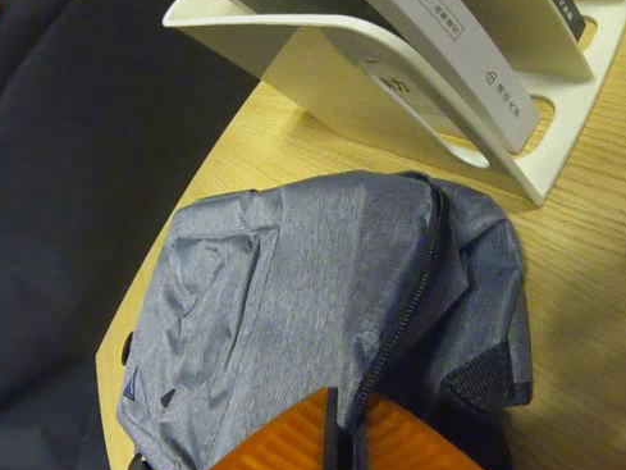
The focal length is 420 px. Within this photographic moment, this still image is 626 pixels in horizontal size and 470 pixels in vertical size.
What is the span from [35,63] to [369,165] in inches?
17.82

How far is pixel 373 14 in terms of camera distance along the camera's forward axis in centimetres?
15.6

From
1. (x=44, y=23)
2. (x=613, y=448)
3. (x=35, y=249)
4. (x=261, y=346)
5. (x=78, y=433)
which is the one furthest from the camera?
(x=78, y=433)

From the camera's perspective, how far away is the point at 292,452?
0.096 metres

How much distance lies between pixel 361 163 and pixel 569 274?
19.9 cm

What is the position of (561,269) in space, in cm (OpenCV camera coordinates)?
(11.6, 1.9, 16.6)

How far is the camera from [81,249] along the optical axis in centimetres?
55.6

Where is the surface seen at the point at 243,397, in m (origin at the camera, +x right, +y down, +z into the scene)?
(-0.043, 0.112, 0.230)

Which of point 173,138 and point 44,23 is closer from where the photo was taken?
point 44,23

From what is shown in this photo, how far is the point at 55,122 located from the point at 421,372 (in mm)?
542

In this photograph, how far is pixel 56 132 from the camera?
0.460m

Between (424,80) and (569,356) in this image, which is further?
(569,356)

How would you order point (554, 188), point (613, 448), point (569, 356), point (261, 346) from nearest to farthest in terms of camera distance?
point (613, 448)
point (569, 356)
point (554, 188)
point (261, 346)

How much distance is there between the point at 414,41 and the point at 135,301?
1.845 feet

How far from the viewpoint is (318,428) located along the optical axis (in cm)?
10.9

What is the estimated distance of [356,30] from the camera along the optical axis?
0.113 metres

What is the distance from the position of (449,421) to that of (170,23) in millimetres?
314

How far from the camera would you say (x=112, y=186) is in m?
0.545

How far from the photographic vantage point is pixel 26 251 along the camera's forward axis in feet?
1.654

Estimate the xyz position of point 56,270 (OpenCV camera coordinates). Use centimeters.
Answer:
(-39.9, 6.5, 54.7)

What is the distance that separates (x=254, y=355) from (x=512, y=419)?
15.6 centimetres

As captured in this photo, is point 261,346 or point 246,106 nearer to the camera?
point 261,346

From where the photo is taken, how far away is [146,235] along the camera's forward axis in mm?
610
